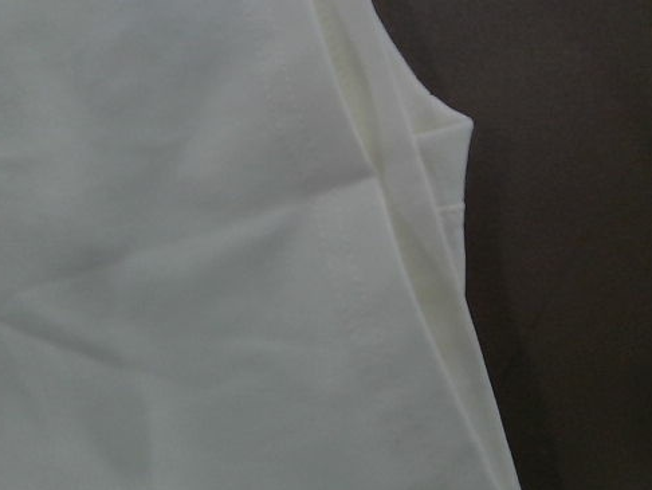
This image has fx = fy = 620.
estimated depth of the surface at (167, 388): 0.177 m
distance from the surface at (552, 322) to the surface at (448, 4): 0.092 m
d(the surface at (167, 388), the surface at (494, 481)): 0.093 m
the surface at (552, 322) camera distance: 0.169 m
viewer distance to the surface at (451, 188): 0.171 m
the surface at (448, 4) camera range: 0.173 m
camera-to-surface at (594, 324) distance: 0.168 m
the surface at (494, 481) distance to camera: 0.169 m
